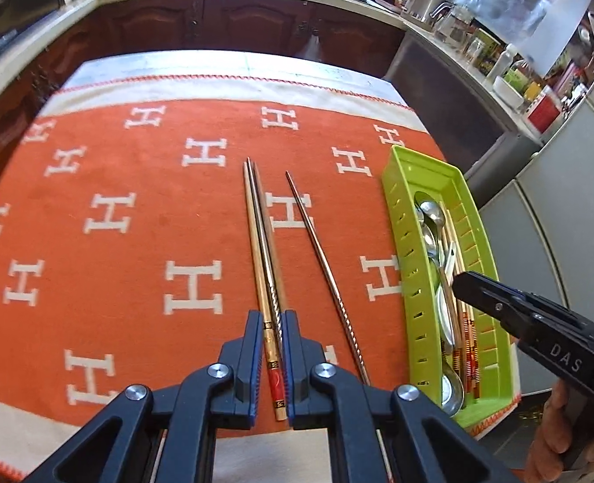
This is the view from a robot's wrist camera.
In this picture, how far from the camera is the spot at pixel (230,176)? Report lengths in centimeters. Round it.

26 centimeters

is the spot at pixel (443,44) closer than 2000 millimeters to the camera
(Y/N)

Y

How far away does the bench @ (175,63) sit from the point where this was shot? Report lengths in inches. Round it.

14 inches

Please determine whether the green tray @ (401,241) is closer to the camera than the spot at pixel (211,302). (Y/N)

N

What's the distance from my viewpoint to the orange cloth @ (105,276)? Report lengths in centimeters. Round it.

18 centimeters

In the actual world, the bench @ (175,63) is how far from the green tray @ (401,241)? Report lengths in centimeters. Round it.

46 centimeters

